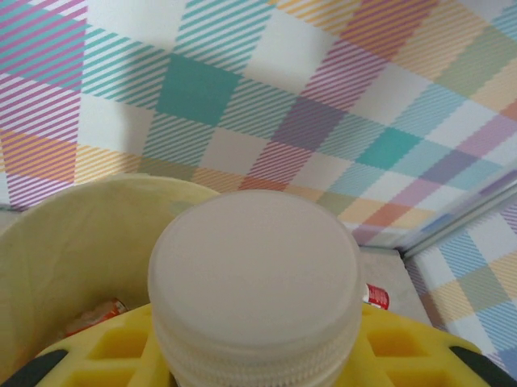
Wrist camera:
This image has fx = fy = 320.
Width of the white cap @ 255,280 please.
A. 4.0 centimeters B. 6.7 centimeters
A
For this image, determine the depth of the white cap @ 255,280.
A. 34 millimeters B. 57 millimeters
B
